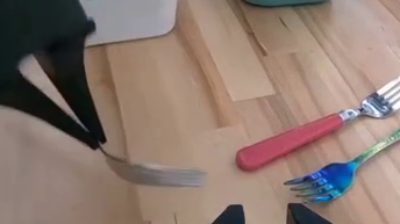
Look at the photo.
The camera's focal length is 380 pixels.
How far forward along the gripper's axis does the red fork located at (292, 143) sit relative to the gripper's fingertips?
[A] 0.39 meters
[B] 0.18 meters
B
sideways move needed to align with the red fork located at (292, 143)?
[A] left 0.04 meters
[B] right 0.04 meters
B
